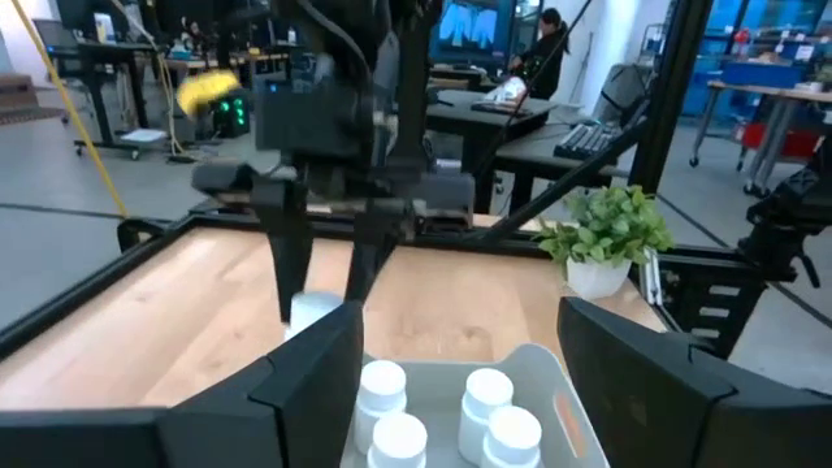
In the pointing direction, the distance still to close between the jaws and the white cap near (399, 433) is 12.4 cm.
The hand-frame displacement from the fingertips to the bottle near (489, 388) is 4.4 cm right, 16.7 cm down and 17.2 cm forward.
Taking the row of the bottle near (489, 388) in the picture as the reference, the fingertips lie above it.
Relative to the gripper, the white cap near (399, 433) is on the left.
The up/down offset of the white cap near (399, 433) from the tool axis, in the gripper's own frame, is 16.5 cm down.
